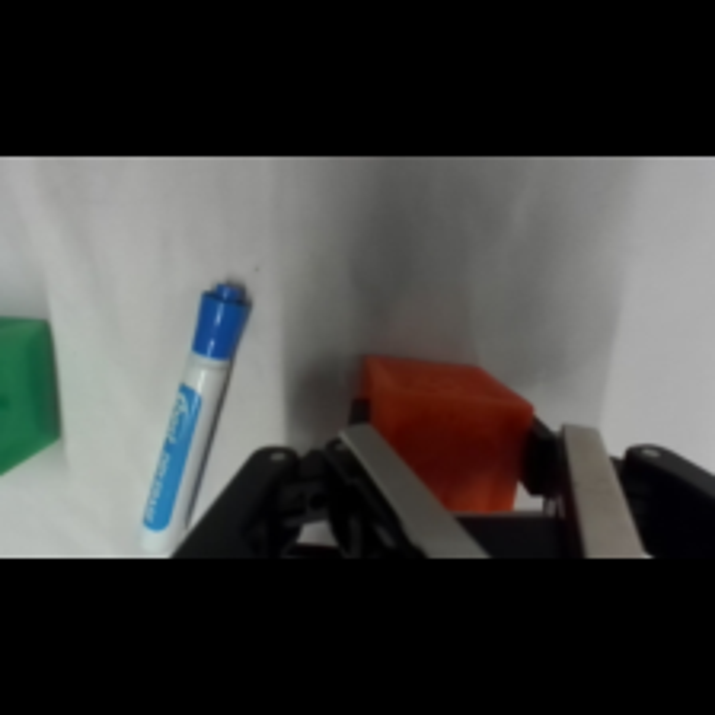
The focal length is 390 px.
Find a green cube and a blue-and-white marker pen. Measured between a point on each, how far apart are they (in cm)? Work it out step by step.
Green cube: at (27, 381), depth ≈ 15.3 cm
Blue-and-white marker pen: at (225, 311), depth ≈ 14.9 cm
Offset in the image plane ≈ 8.4 cm
Depth offset = 15.3 − 14.9 = 0.4 cm
Distance = √(offset in the image plane² + depth offset²) = √(8.4² + 0.4²) = 8.4 cm
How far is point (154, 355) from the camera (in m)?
0.165
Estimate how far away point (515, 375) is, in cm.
17.3
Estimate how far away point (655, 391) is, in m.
0.177
